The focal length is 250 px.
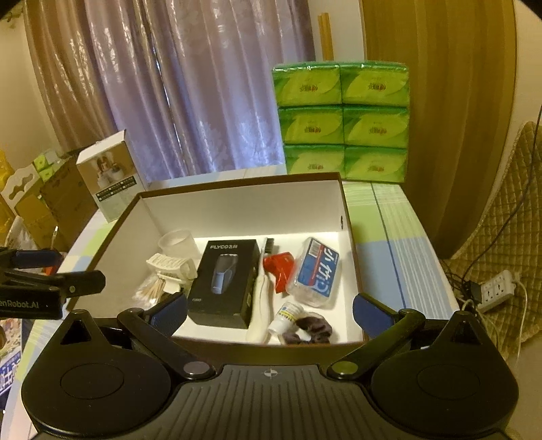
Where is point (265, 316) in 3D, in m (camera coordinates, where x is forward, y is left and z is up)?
(0.317, 0.007, -0.106)

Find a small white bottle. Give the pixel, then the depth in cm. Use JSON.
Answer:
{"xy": [284, 316], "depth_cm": 29.1}

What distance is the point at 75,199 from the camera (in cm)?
94.8

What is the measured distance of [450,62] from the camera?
36.0cm

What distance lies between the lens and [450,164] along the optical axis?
54.0 centimetres

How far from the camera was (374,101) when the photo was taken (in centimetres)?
38.7

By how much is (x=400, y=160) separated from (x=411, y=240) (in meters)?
0.170

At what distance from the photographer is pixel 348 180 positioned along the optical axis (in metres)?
0.514

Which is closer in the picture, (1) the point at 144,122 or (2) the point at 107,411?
(2) the point at 107,411

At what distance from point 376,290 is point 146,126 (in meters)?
1.315

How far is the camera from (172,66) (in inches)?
34.59

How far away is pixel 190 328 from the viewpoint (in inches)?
12.71

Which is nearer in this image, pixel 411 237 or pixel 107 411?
pixel 107 411

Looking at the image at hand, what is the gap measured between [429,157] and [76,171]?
1.432 meters

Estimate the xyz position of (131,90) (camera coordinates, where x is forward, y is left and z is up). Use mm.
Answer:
(958, 679, 702)

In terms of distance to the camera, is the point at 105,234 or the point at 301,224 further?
the point at 105,234

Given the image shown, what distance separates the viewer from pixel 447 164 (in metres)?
0.543

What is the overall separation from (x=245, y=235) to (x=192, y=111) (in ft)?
2.974

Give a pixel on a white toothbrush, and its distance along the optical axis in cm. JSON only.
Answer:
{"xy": [261, 305], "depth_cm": 32.9}

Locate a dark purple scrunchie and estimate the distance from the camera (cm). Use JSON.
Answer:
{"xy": [309, 330], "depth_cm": 27.3}
